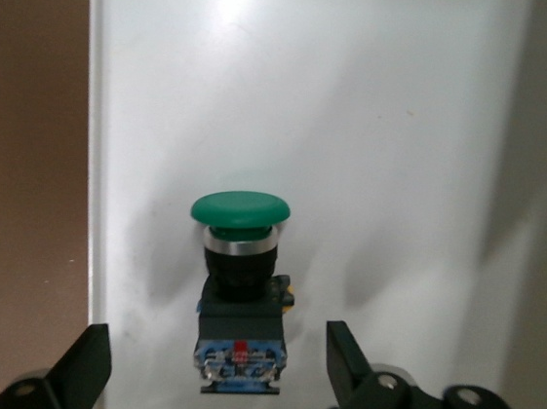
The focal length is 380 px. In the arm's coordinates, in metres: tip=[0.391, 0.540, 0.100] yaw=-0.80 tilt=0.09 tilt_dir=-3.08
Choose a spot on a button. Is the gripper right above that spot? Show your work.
Button: at (240, 288)
Spot straight below the gripper: (218, 330)
Error right in the picture ≈ 0.011 m
Error up in the picture ≈ 0.027 m
Picture right, in the arm's axes = (cos(yaw), sin(yaw)) = (cos(-0.80), sin(-0.80)) = (0.697, -0.717)
Picture up, in the arm's axes = (-sin(yaw), cos(yaw)) = (0.717, 0.697)
Move = error right * picture right + error up * picture up = 0.011 * (0.697, -0.717) + 0.027 * (0.717, 0.697) = (0.027, 0.011) m
New position = tip + move = (0.391, 0.540) + (0.027, 0.011) = (0.418, 0.551) m
Length of the move = sqrt(0.027^2 + 0.011^2) = 0.029 m
Lined up (within 0.02 m)? 0.029 >= 0.02, so no
